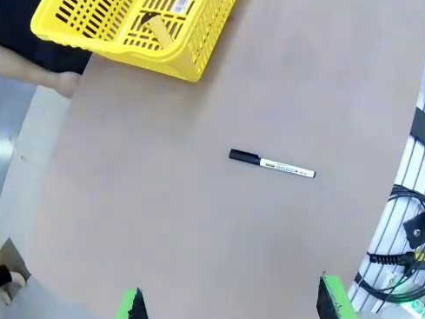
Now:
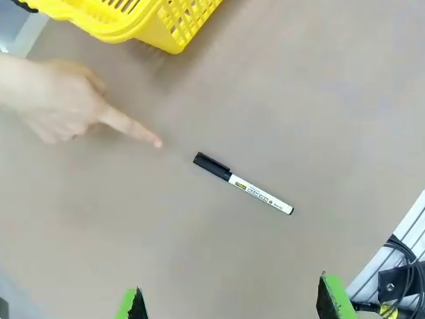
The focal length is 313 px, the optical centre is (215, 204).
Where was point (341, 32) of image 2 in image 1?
[311, 34]
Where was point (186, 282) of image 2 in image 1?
[246, 258]
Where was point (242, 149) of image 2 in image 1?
[264, 138]
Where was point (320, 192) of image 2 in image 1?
[332, 154]
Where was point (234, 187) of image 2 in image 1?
[264, 168]
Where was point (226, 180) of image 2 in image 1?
[257, 164]
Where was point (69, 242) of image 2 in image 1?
[135, 254]
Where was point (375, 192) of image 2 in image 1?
[373, 142]
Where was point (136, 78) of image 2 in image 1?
[168, 106]
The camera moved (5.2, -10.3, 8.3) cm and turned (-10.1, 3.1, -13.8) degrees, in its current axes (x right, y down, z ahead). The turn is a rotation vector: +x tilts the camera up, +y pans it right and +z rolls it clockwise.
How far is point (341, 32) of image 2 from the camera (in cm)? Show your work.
In image 1: (311, 34)
Lens distortion: too large to triangulate
Depth ≈ 34.3 cm
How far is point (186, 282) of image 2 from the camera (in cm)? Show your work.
In image 1: (246, 258)
Lens distortion: small
Without the rotation = (246, 258) rotated by (10.1, -3.1, 13.8) degrees = (222, 206)
Disparity in y = 206 - 282 = -76 px
Pixels from centre = 206 - 204 = 2 px
Depth = (focal length * move down - pixels from centre * move ahead) / disparity = (313 * (-10.3) - 2 * 8.3) / (-76) = (-3223.9 - 16.6) / (-76) = -3240.5 / (-76) = 42.6 cm
